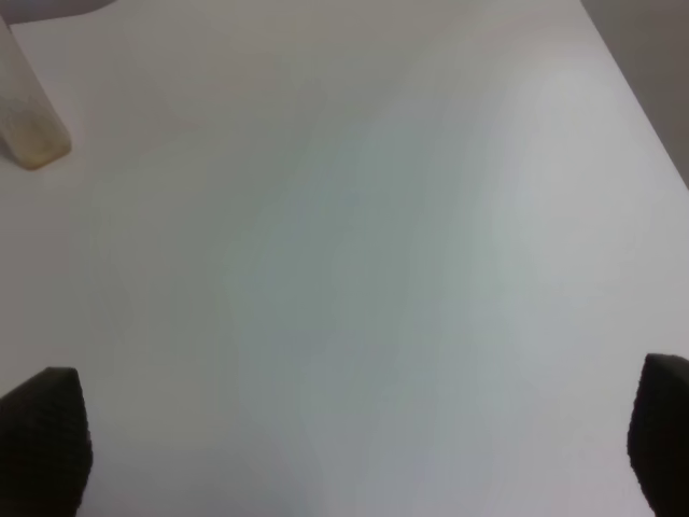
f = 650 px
From the tips of the fingers, how far is it to the bottle at (27, 108) (centimetres)? Just the number. Answer: 44.4
